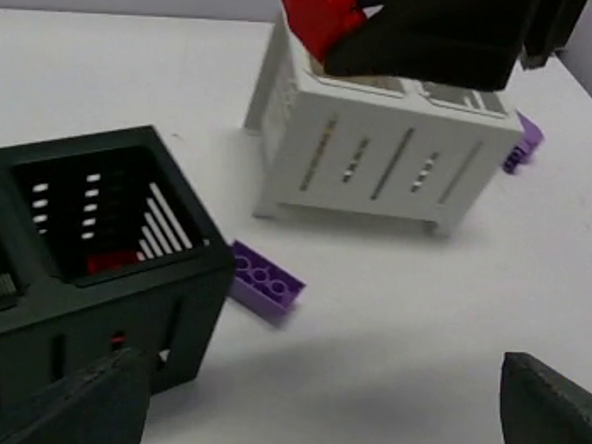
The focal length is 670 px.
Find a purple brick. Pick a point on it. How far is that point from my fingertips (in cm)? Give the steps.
Where the fingertips would meet: pixel (320, 365), depth ≈ 14.9 cm
Purple brick: pixel (264, 288), depth ≈ 49.0 cm
Ahead = object depth - fingertip depth = 49.0 - 14.9 = 34.1 cm
Right of the fingertips ≈ -5.3 cm
Down from the fingertips ≈ -1.8 cm
Straight-line distance = sqrt(ahead^2 + right^2 + down^2) = sqrt(34.1^2 + (-5.3)^2 + (-1.8)^2) = 34.6 cm
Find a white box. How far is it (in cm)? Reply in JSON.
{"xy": [388, 147], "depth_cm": 51.4}
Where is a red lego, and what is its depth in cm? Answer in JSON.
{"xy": [320, 4], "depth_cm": 26.0}
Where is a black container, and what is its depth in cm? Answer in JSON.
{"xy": [72, 250], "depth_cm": 41.2}
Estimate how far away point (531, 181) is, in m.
0.726
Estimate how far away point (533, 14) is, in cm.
25.4
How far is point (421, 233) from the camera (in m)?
0.612
